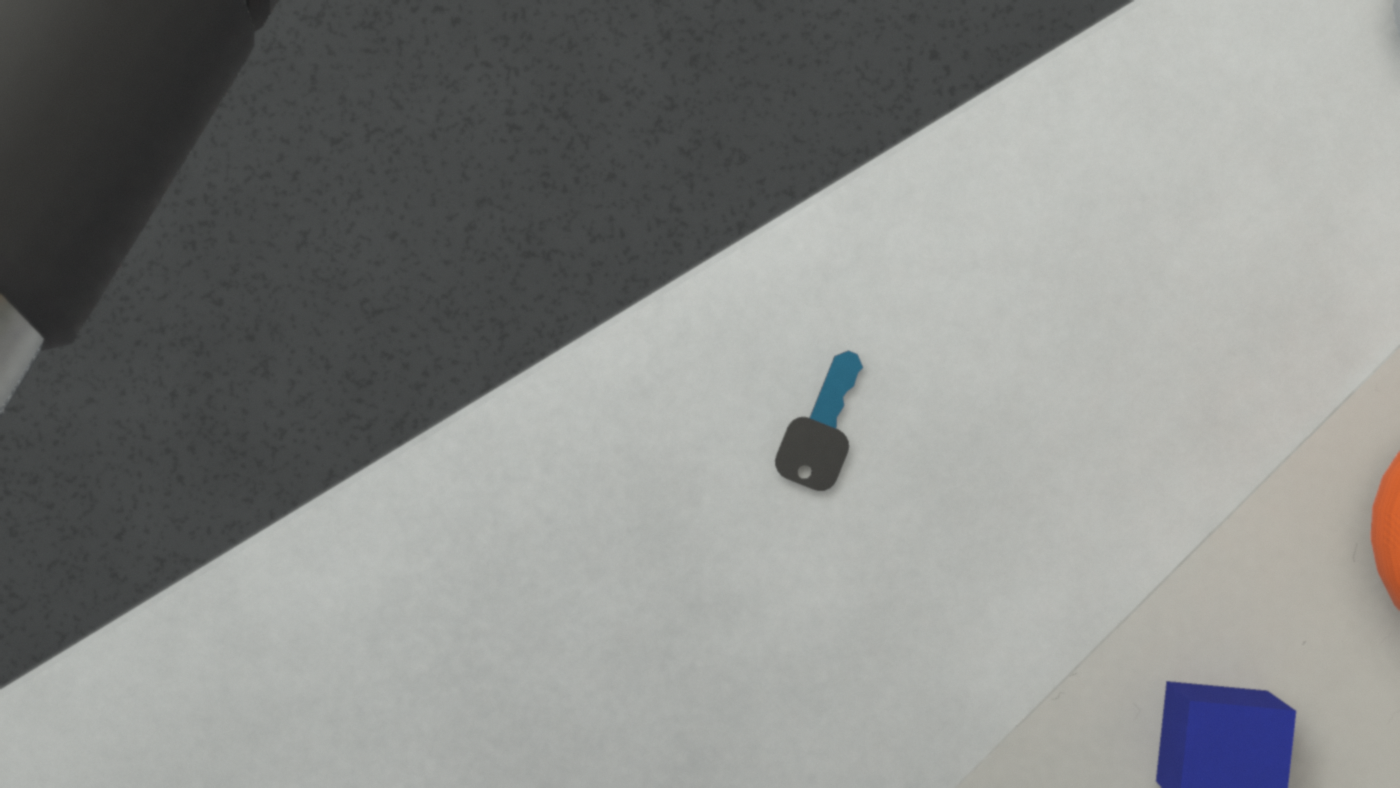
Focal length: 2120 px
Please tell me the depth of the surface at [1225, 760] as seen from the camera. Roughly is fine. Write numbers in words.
Fifty-seven centimetres.
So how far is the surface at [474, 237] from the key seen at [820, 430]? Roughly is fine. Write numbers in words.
Seventy-two centimetres.
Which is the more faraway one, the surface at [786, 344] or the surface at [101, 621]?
The surface at [101, 621].
